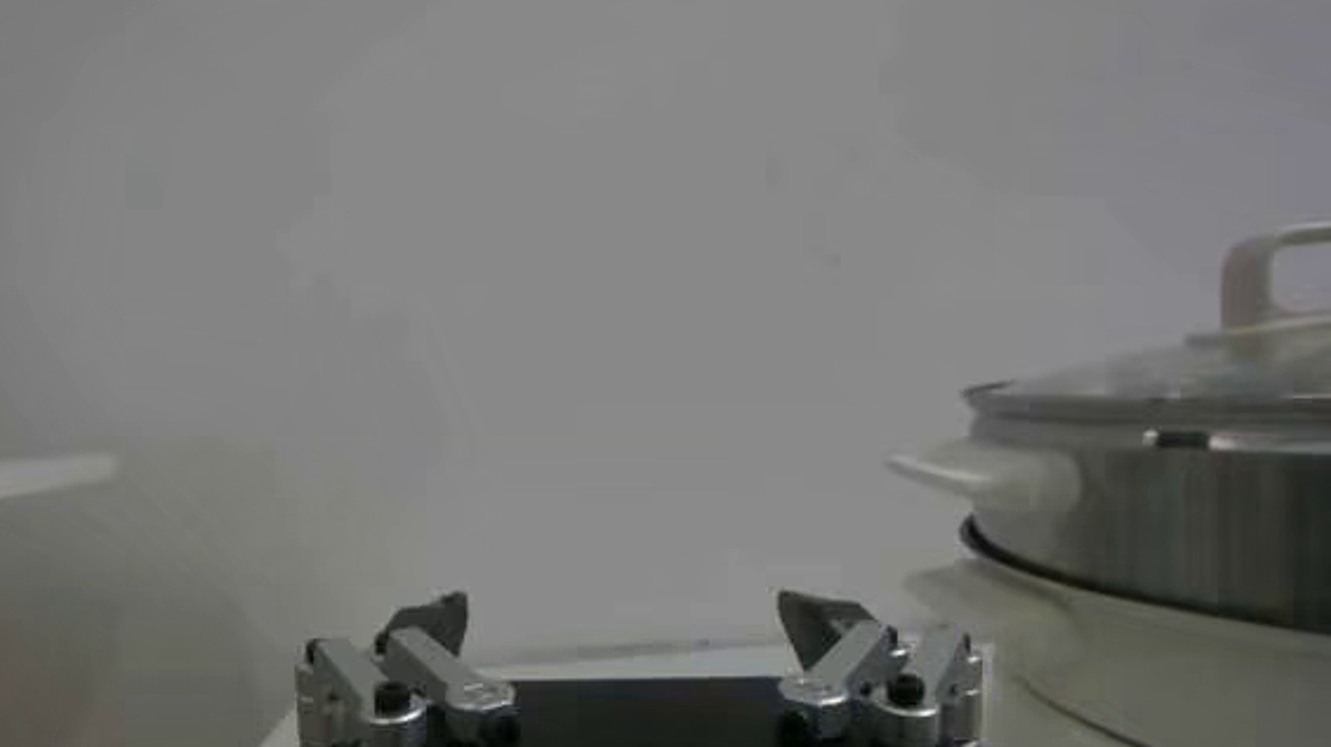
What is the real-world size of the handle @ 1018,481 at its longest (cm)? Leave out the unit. 7.8
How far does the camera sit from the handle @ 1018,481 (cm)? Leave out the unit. 29.6
